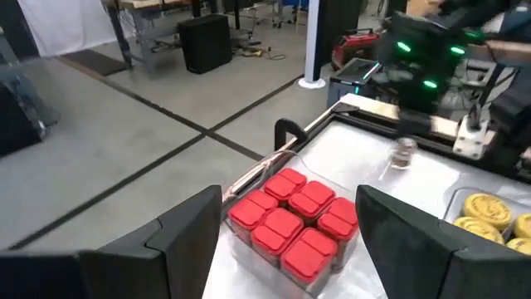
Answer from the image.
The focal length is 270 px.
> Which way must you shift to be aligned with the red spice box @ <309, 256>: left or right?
right
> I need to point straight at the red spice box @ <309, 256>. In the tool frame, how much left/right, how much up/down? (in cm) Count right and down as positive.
[3.9, 17.0]
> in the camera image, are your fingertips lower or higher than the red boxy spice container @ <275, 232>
higher
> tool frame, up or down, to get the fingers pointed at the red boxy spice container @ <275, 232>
down
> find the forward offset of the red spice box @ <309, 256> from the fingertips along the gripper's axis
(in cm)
16.1
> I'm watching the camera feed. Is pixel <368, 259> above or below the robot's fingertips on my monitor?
below
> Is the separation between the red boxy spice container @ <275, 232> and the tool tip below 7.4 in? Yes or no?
no
